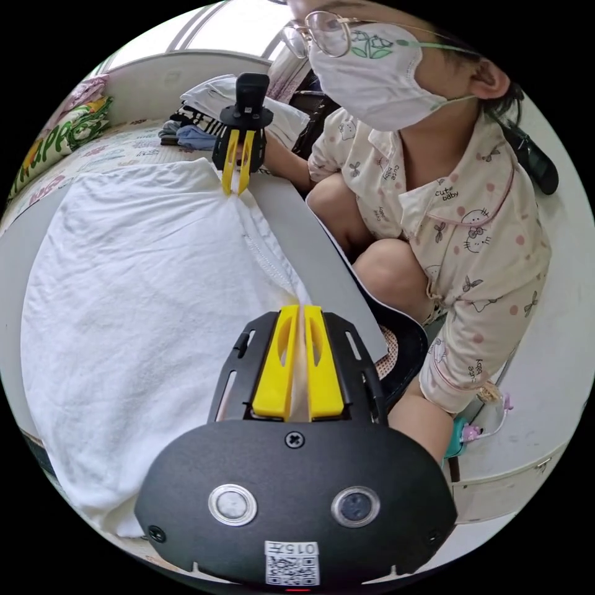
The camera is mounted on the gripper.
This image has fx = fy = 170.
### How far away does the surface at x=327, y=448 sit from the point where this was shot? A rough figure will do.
Roughly 4 cm

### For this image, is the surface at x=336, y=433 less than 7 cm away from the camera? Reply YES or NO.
YES

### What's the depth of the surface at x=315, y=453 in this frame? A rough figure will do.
Roughly 4 cm

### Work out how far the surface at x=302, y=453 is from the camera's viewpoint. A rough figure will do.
Roughly 4 cm

